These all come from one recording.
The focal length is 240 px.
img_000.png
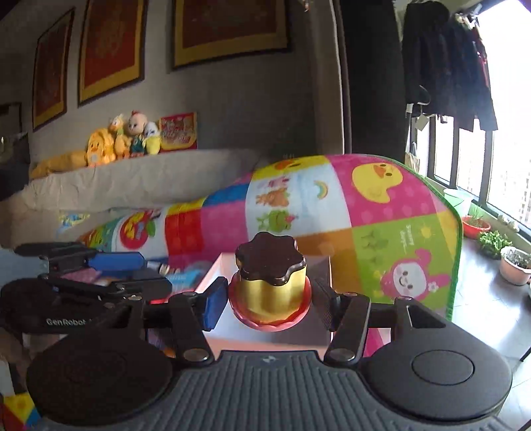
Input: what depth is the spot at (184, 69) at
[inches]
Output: 46.6 inches
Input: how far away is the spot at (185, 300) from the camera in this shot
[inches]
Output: 3.5 inches
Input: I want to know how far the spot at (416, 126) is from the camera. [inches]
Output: 46.1 inches
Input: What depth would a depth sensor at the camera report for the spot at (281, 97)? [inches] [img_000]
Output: 45.9 inches
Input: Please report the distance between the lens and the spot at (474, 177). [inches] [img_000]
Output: 79.7 inches
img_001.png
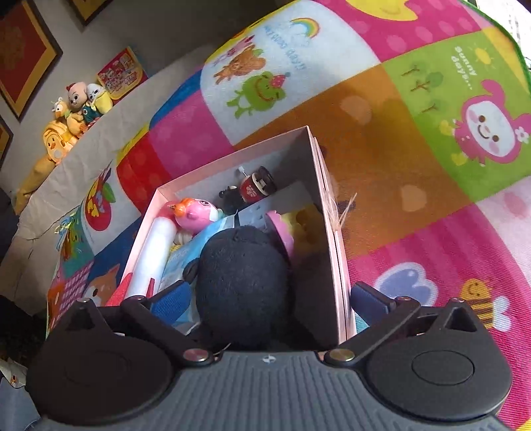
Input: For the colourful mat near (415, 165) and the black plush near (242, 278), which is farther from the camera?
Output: the colourful mat
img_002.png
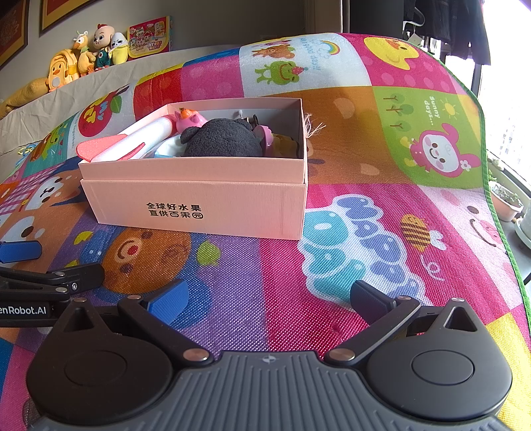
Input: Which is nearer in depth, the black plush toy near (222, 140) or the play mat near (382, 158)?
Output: the black plush toy
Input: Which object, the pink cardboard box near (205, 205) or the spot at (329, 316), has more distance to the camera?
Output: the pink cardboard box near (205, 205)
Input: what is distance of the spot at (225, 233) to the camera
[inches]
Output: 7.7 inches
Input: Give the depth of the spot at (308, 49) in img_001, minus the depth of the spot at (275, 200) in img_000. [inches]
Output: -10.7 inches
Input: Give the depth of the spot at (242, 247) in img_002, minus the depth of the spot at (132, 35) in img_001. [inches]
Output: -22.4 inches
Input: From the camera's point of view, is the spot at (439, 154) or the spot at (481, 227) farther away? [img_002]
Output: the spot at (439, 154)
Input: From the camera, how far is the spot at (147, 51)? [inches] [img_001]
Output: 32.6 inches
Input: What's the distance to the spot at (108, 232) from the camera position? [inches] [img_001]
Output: 16.0 inches
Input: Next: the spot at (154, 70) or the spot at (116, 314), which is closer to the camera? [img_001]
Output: the spot at (116, 314)
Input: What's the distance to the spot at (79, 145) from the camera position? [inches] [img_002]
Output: 6.5 inches
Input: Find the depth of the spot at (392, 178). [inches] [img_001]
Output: 9.2 inches
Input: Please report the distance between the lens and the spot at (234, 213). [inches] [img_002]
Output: 7.1 inches
